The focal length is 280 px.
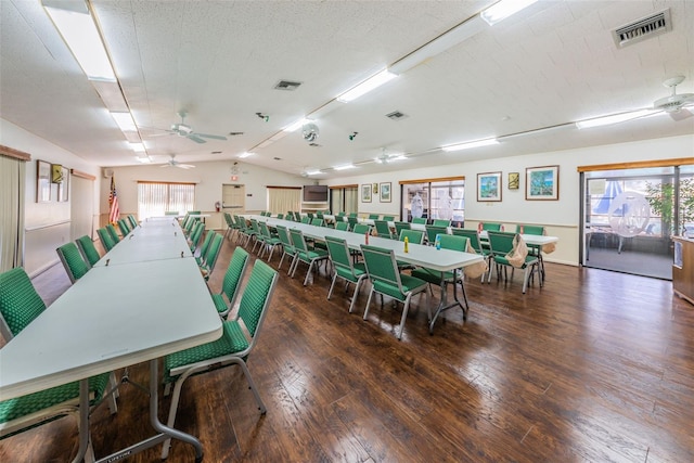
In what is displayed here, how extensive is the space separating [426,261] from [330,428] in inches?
61.1

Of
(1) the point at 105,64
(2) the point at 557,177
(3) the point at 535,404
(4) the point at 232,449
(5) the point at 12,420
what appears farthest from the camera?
(2) the point at 557,177

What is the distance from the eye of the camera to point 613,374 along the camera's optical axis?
2.06 metres

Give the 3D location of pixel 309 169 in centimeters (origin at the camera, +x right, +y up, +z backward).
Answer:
(-149, 246, -1128)

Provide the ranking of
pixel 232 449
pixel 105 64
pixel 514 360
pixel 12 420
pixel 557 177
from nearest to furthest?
1. pixel 12 420
2. pixel 232 449
3. pixel 514 360
4. pixel 105 64
5. pixel 557 177

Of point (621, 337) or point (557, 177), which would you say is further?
point (557, 177)

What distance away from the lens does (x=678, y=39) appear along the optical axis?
2.57 meters

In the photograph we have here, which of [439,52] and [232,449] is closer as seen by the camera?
[232,449]

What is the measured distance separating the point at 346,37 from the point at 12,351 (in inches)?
124

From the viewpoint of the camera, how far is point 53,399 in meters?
1.16

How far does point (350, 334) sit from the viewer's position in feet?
8.79

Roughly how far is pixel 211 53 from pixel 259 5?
979mm

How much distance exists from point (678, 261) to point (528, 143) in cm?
307

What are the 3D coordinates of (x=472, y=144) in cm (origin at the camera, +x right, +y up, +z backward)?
(272, 189, -617)

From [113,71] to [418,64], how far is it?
10.9 ft

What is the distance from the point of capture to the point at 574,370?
211 cm

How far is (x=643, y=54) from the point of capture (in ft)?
9.29

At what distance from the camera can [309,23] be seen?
8.27 feet

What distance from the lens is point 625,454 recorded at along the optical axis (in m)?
1.41

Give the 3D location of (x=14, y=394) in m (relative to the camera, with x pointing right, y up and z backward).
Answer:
(-0.99, -0.48, -0.85)

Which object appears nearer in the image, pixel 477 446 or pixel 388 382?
pixel 477 446

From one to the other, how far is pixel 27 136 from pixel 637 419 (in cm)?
773

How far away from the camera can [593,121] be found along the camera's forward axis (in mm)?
4410
